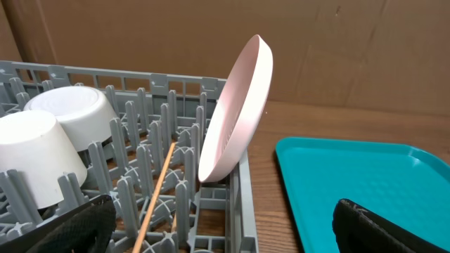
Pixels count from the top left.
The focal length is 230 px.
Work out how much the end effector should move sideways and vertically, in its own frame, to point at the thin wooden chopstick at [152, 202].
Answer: 8.2 centimetres to the left and 11.8 centimetres down
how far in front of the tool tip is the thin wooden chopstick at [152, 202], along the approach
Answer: approximately 12.2 centimetres
